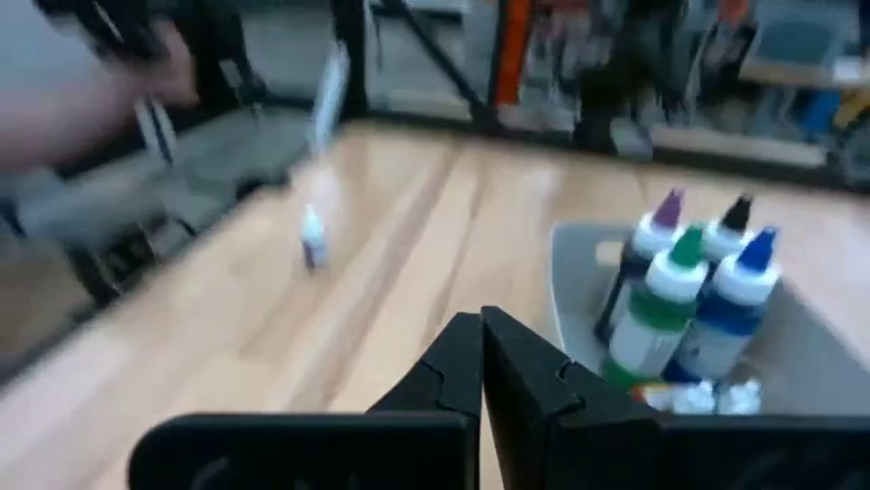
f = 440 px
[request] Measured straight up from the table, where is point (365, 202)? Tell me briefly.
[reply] Its height is 0 mm.
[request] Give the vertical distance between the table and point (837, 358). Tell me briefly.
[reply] Its height is 78 mm.
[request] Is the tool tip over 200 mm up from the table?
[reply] No.
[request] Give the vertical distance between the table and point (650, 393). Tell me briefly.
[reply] It's 24 mm up.
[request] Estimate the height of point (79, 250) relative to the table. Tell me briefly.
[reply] It's 51 mm up.
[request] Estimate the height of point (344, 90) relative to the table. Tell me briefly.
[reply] It's 64 mm up.
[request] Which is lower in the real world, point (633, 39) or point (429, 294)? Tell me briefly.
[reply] Point (429, 294) is lower.
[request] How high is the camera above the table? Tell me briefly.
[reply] The camera is at 231 mm.
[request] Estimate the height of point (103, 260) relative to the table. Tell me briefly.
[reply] It's 43 mm up.
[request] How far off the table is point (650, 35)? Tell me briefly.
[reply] Its height is 185 mm.
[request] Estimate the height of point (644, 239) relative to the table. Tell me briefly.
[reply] Its height is 97 mm.
